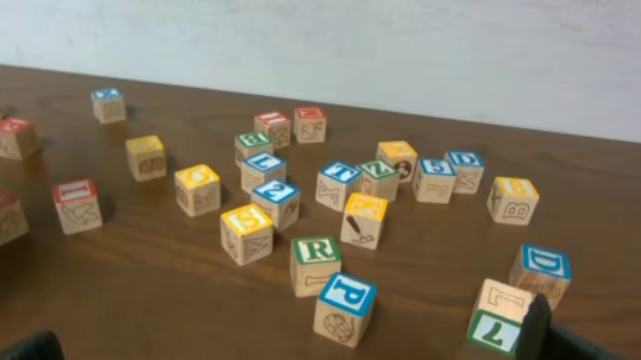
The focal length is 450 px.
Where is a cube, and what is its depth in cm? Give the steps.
Pixel: (345, 299)
Endpoints: (332, 339), (355, 277)
Span in pixels = √((355 − 332)² + (339 − 277)²) = 66 px
Actual span ≈ 4.1 cm
Depth = focal length × actual span ÷ span in pixels = 450 × 4.1 ÷ 66 = 28.0 cm
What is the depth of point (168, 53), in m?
0.614
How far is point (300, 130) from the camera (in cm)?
50.3
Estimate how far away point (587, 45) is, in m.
0.509
